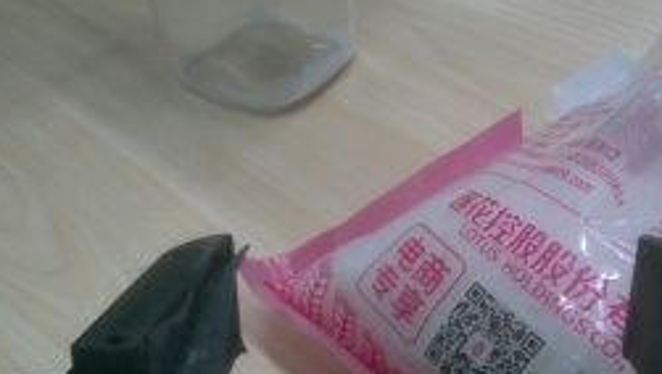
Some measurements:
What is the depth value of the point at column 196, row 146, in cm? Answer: 24.0
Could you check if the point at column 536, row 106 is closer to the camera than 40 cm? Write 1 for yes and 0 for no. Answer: 1
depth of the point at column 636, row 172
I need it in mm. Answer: 131
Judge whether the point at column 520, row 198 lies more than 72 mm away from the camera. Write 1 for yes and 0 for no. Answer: 1
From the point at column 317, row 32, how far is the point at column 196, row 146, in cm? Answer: 6.8
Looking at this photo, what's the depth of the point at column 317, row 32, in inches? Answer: 9.5
